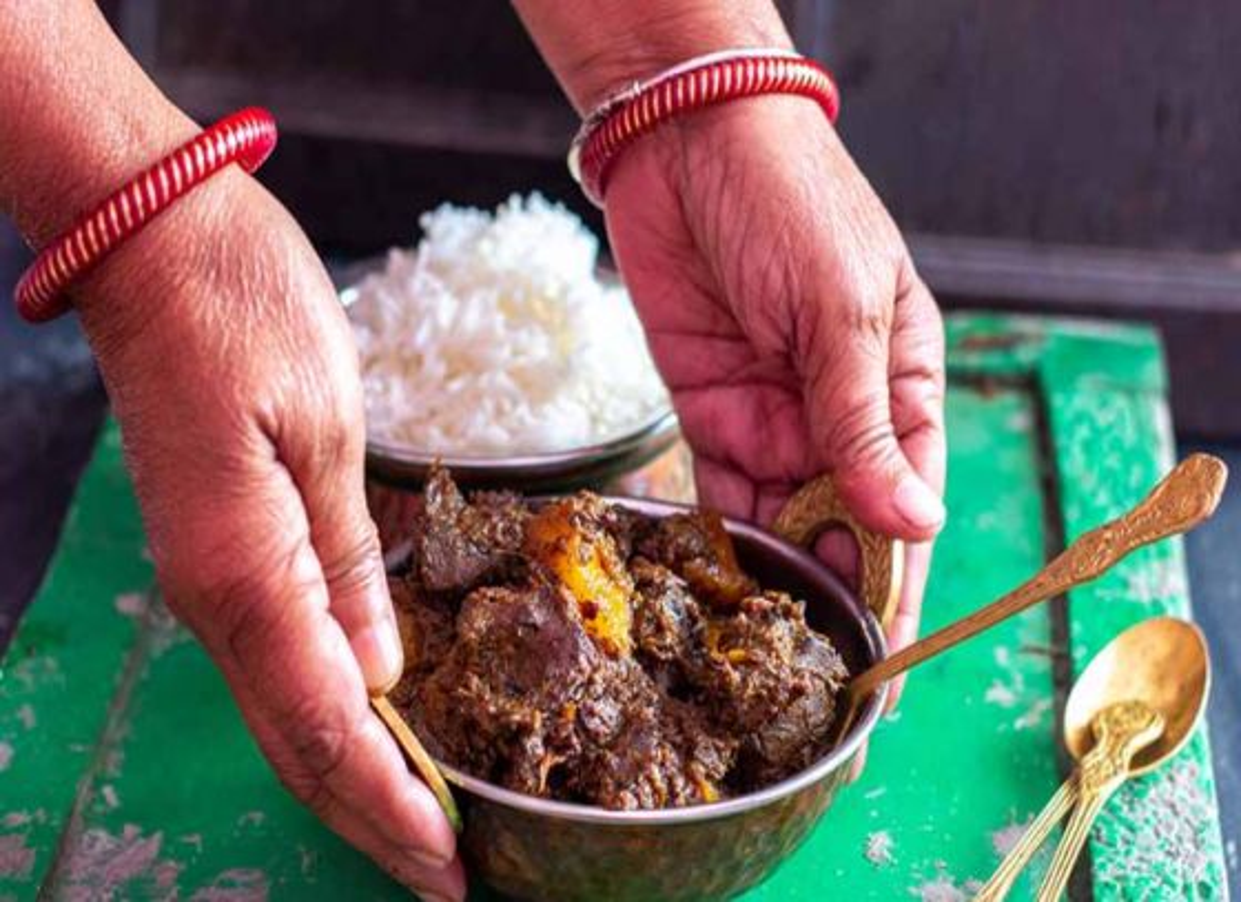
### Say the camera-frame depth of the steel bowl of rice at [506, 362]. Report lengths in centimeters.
84.1 centimeters from the camera.

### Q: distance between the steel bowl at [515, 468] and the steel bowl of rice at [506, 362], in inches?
Just about 2.5 inches.

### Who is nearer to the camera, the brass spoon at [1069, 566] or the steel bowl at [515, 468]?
The brass spoon.

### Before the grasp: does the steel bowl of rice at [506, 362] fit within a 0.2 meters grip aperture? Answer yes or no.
Yes

